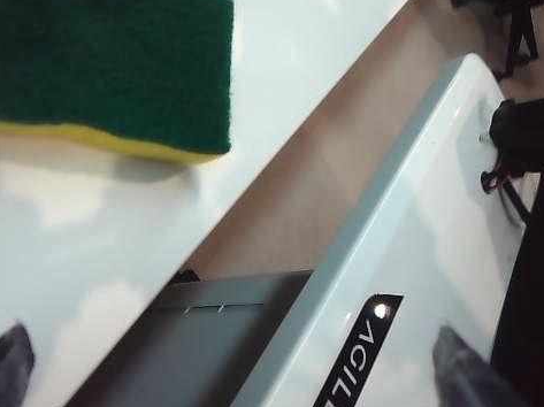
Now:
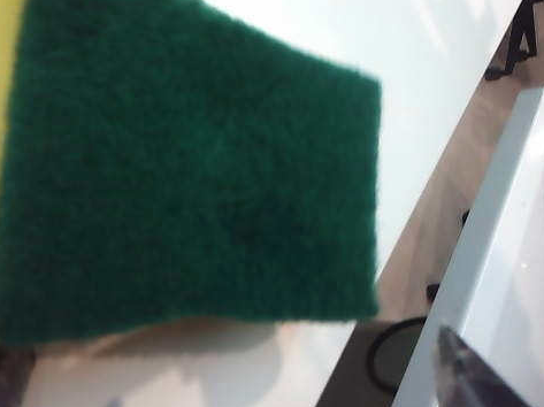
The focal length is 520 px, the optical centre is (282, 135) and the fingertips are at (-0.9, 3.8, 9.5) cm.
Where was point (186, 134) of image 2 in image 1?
[70, 19]
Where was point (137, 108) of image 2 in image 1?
out of view
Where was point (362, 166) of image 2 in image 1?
[217, 54]
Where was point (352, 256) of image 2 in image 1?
[207, 111]
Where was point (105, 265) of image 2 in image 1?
[10, 82]
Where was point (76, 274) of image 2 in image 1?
out of view
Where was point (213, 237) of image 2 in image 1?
[93, 84]
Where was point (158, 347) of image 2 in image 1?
[74, 167]
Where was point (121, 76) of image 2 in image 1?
out of view
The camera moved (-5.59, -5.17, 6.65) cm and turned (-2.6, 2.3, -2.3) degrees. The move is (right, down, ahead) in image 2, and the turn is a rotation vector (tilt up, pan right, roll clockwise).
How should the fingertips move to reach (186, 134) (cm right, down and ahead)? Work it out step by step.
In image 1: (70, 19)
Lens distortion: small
Corrected for the turn = (70, 19) rotated by (2.6, -2.3, 2.3) degrees = (48, -17)
Parallax in y = -17 - 134 = -151 px
Pixels from centre = -17 - 135 = -152 px
Depth = (focal length × move down - pixels from centre × move ahead) / parallax = (520 × (-5.17) - (-152) × 6.65) / (-151) = (-2688.4 - (-1010.8)) / (-151) = -1677.6 / (-151) = 11.1 cm
Right of the camera = (x - centre x) × depth / focal length = (186 - 282) × 11.1 / 520 = -2.0 cm
Down from the camera = (y - centre y) × depth / focal length = (134 - 135) × 11.1 / 520 = 0.0 cm
From the fingertips = (right, down, depth) - fingertips = (-2.0, 0.0, 11.1) - (-0.9, 3.8, 9.5) = (-1.1, -3.8, 1.6) cm
Between the fingers? no
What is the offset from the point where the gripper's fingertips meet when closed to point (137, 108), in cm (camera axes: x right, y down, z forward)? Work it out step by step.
In image 1: out of view, so can't triangulate
Depth ≈ 9.5 cm
Right of the camera = (x - centre x) × depth / focal length = (137 - 282) × 9.5 / 520 = -2.6 cm
Down from the camera = (y - centre y) × depth / focal length = (108 - 135) × 9.5 / 520 = -0.5 cm
From the fingertips = (right, down, depth) - fingertips = (-2.6, -0.5, 9.5) - (-0.9, 3.8, 9.5) = (-1.7, -4.3, 0.0) cm
Between the fingers? no
